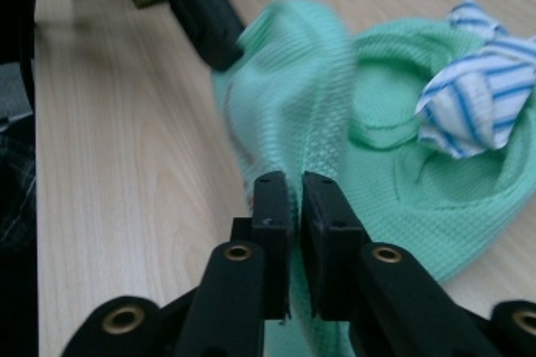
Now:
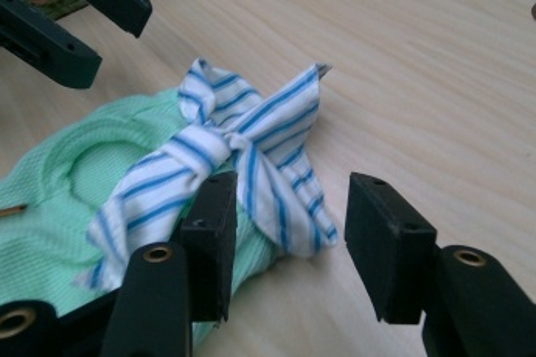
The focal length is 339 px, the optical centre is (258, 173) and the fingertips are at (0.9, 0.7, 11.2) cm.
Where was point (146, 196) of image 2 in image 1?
[493, 79]
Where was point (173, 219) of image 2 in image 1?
[524, 100]
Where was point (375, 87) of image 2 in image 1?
out of view
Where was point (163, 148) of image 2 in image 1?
[486, 49]
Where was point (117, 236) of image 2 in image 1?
[480, 104]
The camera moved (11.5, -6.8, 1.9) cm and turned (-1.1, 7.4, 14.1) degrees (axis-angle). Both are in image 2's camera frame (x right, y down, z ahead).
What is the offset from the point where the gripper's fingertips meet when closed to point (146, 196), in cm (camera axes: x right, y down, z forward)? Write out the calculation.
Match in image 1: (493, 79)
Lens distortion: small
With the camera's turn undone = (493, 79) rotated by (1.1, -7.4, -14.1) degrees = (407, 33)
Disparity in x = 407 − 146 = 261 px
Pixels from centre = 407 − 258 = 149 px
Depth = (focal length × move right − pixels from centre × move ahead) / disparity = (339 × 11.5 − 149 × 1.9) / 261 = (3898.5 − 283.1) / 261 = 3615.4 / 261 = 13.9 cm
Right of the camera = (x − centre x) × depth / focal length = (146 − 258) × 13.9 / 339 = -4.6 cm
Down from the camera = (y − centre y) × depth / focal length = (196 − 173) × 13.9 / 339 = 0.9 cm
From the fingertips = (right, down, depth) − fingertips = (-4.6, 0.9, 13.9) − (0.9, 0.7, 11.2) = (-5.5, 0.2, 2.7) cm
Is that point where the fingertips would close? no
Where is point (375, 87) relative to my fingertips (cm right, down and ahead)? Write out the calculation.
Match in image 1: out of view, so can't triangulate
Depth ≈ 20.9 cm
Right of the camera = (x − centre x) × depth / focal length = (375 − 258) × 20.9 / 339 = 7.2 cm
Down from the camera = (y − centre y) × depth / focal length = (87 − 173) × 20.9 / 339 = -5.3 cm
From the fingertips = (right, down, depth) − fingertips = (7.2, -5.3, 20.9) − (0.9, 0.7, 11.2) = (6.3, -6.0, 9.7) cm
Is that point where the fingertips would close? no
